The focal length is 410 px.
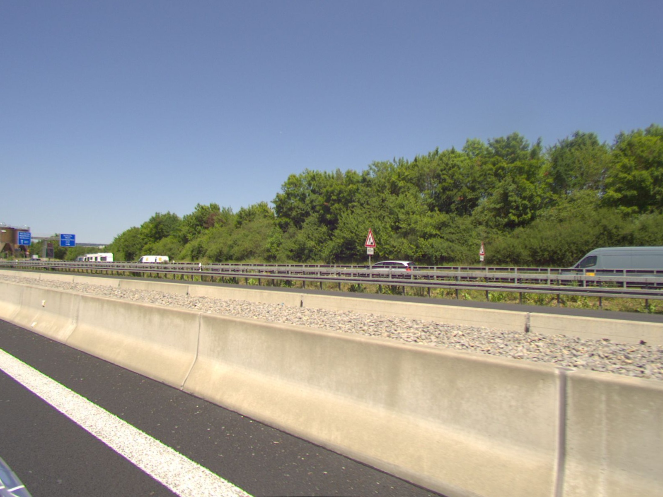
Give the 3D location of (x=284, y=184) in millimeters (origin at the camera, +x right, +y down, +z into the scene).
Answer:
(-7139, -9403, 62479)

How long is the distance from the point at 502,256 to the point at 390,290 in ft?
67.7

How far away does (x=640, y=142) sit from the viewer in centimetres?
3515

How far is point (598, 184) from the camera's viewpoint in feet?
127

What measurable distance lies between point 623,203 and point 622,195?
2.83ft

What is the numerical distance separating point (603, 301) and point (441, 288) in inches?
243

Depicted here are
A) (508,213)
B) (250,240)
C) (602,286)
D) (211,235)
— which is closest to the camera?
(602,286)

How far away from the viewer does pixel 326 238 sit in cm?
5223

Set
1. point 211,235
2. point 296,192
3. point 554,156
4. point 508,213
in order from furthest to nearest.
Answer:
point 211,235 → point 296,192 → point 554,156 → point 508,213

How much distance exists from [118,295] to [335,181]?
1976 inches

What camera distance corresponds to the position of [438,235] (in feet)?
140

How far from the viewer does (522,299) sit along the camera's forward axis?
17.2 meters

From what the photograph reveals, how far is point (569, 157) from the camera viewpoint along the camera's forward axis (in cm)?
3991

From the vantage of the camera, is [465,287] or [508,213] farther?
[508,213]

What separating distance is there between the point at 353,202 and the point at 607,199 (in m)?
25.9

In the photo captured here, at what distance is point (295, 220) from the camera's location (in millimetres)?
64231

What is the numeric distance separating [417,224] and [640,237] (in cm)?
1859

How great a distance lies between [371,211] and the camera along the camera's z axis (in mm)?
48471

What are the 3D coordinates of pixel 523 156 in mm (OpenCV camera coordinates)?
(18244, -8474, 40289)

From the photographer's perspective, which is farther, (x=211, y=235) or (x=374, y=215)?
(x=211, y=235)

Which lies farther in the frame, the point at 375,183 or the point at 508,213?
the point at 375,183

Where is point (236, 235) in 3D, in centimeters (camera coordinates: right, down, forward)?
(-1624, -219, 6992)

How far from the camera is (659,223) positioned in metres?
31.6
